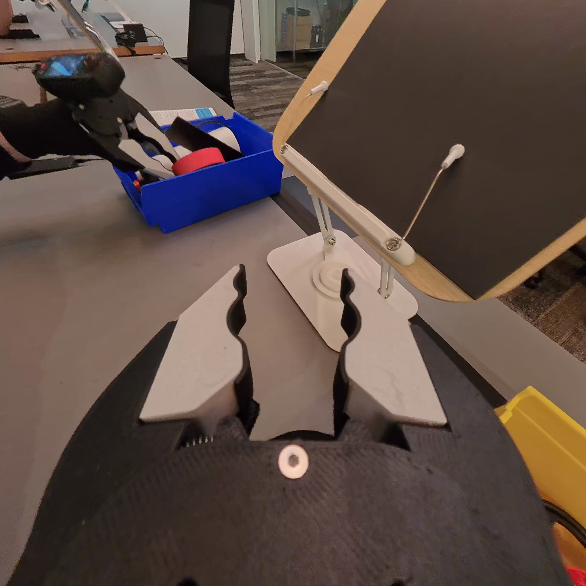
Is the tilted dark board located at <460, 127> nearer the camera than the white stand located at <317, 282> is? Return a boolean. True
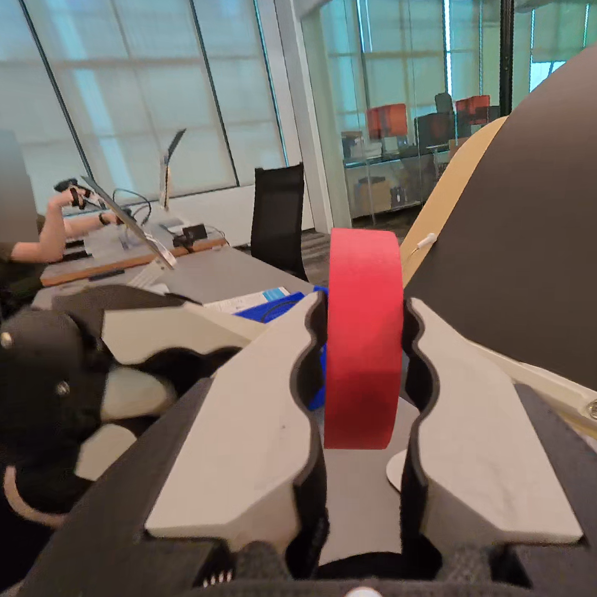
Is the tape roll located at <363, 338> nearer the camera than the spot at pixel <506, 124> is? Return a boolean. True
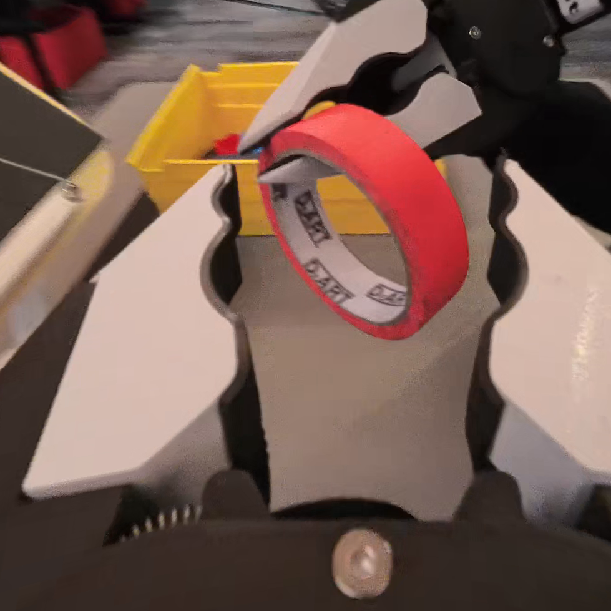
Is the spot at pixel <410, 546> nearer the camera than the spot at pixel <297, 346> is? Return a boolean. True
